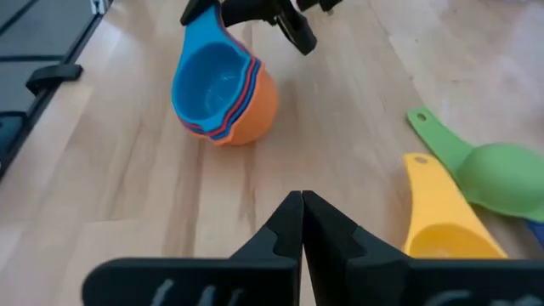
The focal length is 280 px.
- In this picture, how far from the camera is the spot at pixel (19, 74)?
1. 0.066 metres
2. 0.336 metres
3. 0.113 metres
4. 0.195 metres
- 2
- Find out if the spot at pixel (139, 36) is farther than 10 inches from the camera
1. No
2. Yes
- 2
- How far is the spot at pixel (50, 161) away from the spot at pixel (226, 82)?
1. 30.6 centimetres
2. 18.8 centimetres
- 2
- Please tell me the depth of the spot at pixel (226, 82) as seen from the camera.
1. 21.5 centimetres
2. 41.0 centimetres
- 1
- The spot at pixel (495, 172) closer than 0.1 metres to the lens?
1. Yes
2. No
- 2
